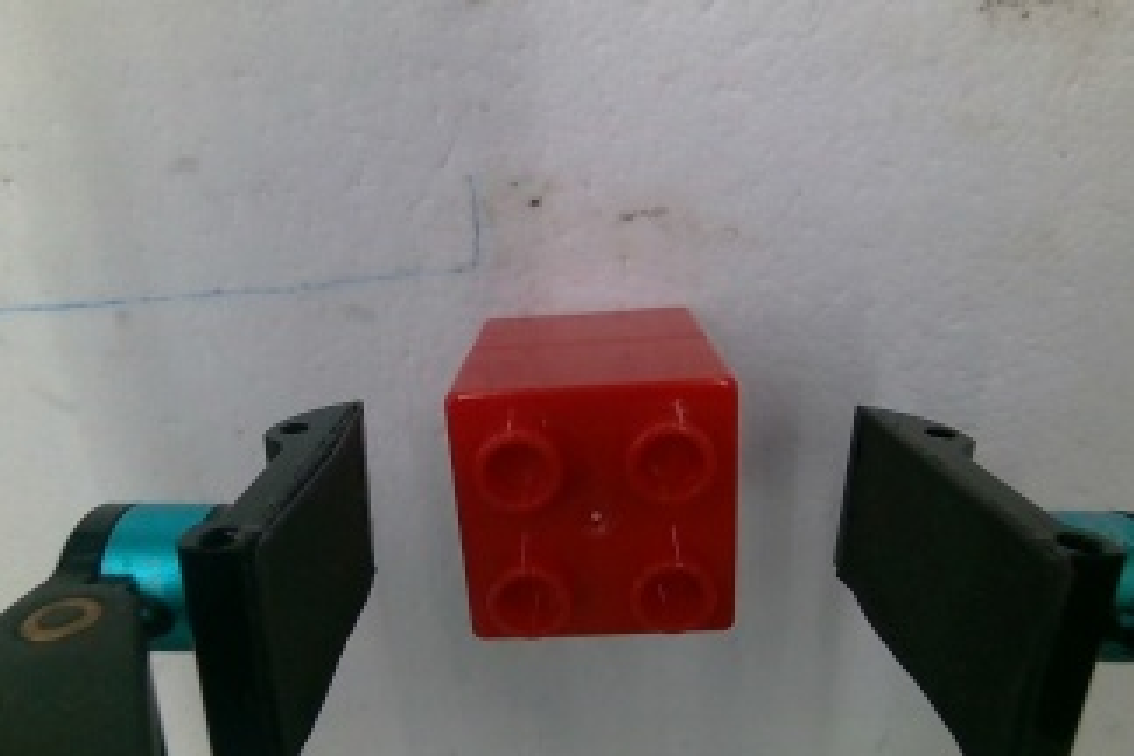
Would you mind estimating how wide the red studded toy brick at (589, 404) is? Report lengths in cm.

Approx. 3.0 cm

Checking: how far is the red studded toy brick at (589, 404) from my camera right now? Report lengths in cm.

Approx. 8.0 cm

